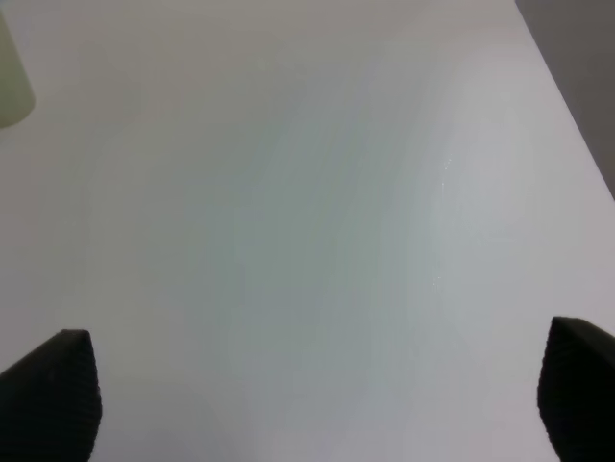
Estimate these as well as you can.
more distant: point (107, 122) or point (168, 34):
Point (168, 34)
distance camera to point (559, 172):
0.432 m
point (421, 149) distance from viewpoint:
0.449 m
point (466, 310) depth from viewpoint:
0.362 m
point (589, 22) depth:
0.755 m
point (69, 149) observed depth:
0.453 m
